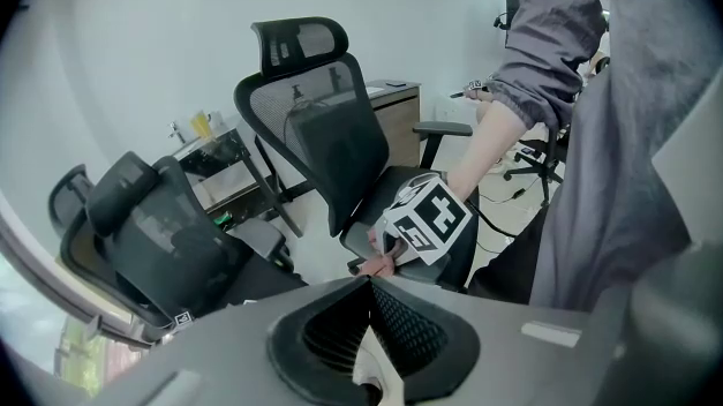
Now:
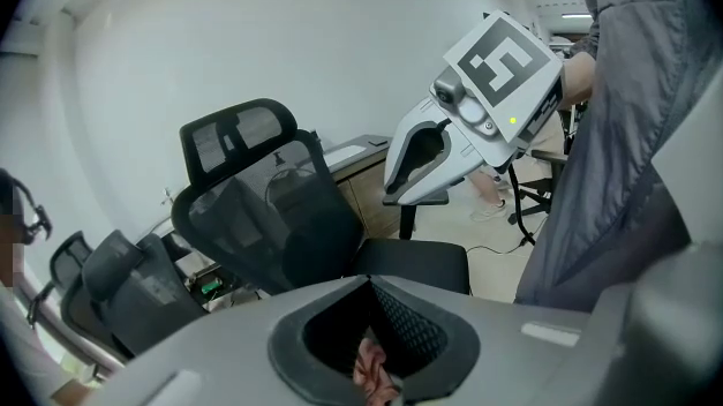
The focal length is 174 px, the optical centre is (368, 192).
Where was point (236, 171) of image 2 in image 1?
[294, 73]
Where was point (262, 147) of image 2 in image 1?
[316, 59]
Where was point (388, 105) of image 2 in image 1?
[405, 55]
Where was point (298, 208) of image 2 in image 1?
[341, 120]
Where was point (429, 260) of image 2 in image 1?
hidden
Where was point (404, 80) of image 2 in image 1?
[423, 33]
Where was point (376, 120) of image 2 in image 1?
[393, 67]
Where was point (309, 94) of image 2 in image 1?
hidden
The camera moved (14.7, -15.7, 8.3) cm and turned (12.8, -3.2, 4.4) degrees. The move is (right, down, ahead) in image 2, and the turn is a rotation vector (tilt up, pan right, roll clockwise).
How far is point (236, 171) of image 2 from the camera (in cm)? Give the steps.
In image 1: (294, 73)
Lens distortion: too large to triangulate
Estimated depth ≈ 39.7 cm
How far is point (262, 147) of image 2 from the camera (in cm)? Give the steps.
In image 1: (316, 59)
Lens distortion: too large to triangulate
Estimated depth ≈ 45.6 cm
